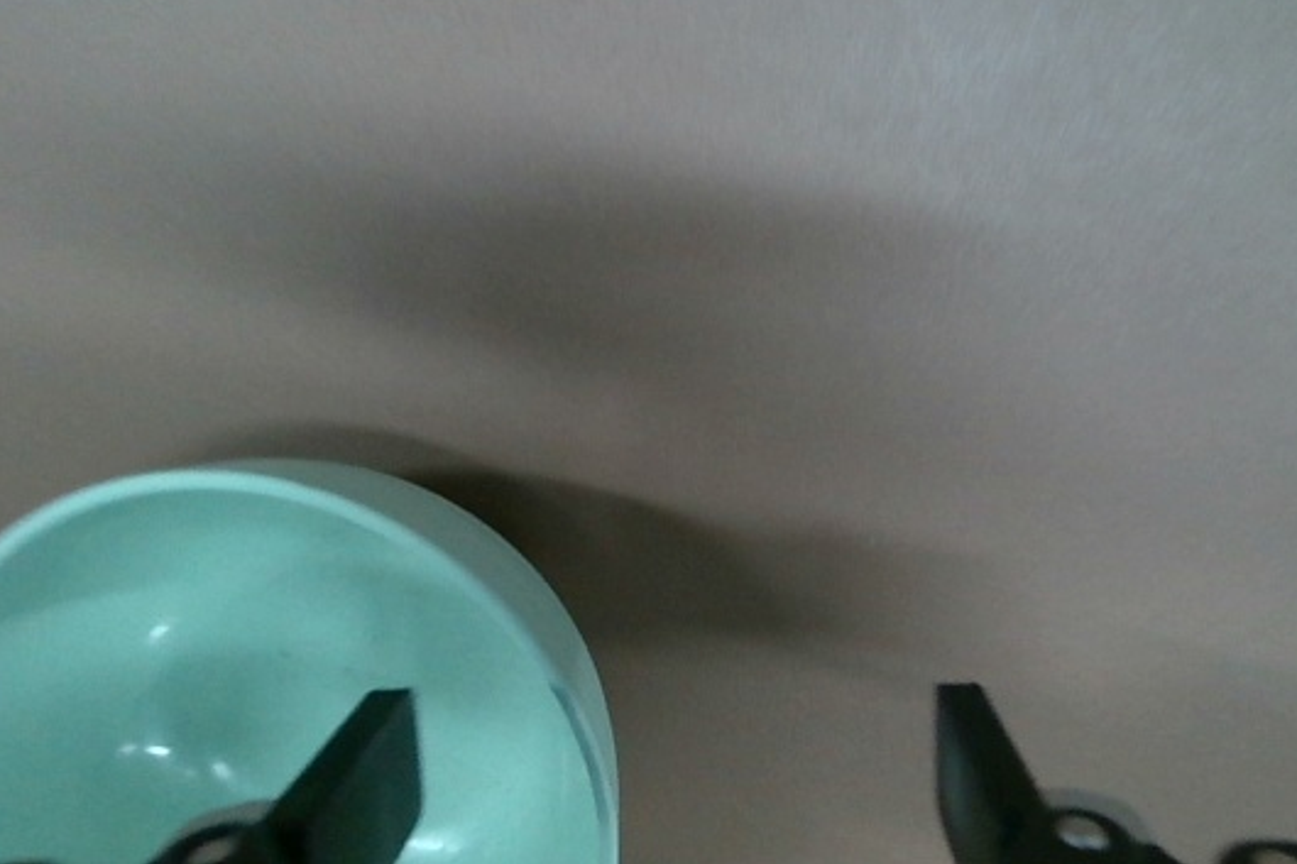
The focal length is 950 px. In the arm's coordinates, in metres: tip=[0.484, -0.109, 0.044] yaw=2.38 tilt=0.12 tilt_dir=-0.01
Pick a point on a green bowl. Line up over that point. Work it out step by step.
Green bowl: at (167, 632)
Where the gripper would land: (711, 583)
Gap right in the picture ≈ -0.120 m
Gap up in the picture ≈ -0.008 m
Picture right, in the arm's axes = (cos(yaw), sin(yaw)) = (cos(2.38), sin(2.38)) = (-0.724, 0.690)
Picture up, in the arm's axes = (-sin(yaw), cos(yaw)) = (-0.690, -0.724)
Move = gap right × picture right + gap up × picture up = -0.120 × (-0.724, 0.690) + (-0.008) × (-0.690, -0.724) = (0.092, -0.077) m
Goal = tip + move = (0.484, -0.109) + (0.092, -0.077) = (0.576, -0.186) m
Distance to move = √(0.092² + (-0.077)²) = 0.120 m
Lined up before moving (within 0.02 m)? 0.120 ≥ 0.02, so no
